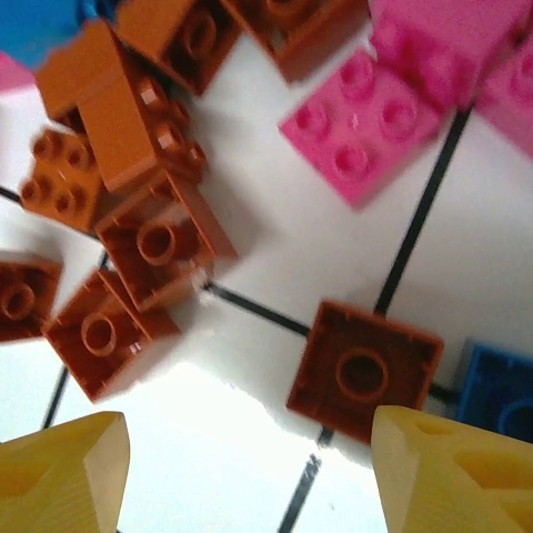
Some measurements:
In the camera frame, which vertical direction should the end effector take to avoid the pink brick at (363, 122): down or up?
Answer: Down.
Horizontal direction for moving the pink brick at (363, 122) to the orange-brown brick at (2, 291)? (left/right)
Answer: Left.
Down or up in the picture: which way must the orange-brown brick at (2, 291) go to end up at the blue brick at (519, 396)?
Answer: Down.
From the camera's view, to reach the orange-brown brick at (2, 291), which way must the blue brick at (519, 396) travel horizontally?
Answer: Left.
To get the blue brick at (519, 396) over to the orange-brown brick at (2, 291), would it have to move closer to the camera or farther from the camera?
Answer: Farther.
